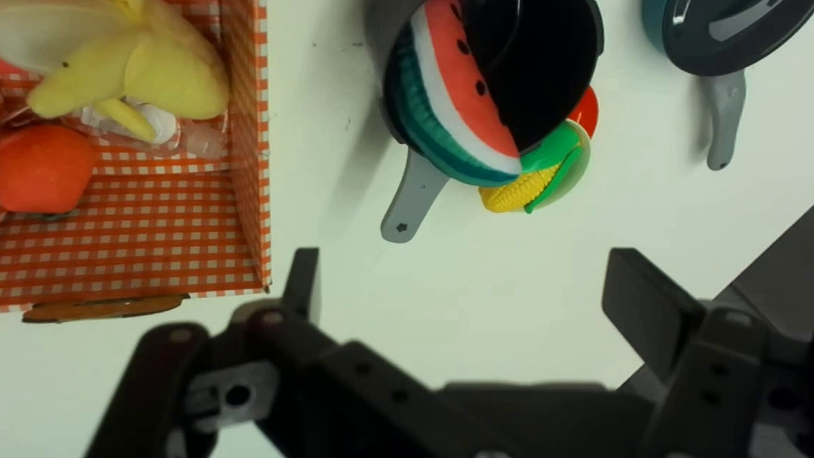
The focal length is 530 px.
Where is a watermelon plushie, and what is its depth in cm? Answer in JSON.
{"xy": [455, 129], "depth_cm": 26.4}
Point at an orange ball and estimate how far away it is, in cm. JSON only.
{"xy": [42, 157], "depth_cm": 29.3}
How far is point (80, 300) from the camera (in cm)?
29.4
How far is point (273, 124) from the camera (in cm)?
35.8
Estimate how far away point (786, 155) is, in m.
0.47
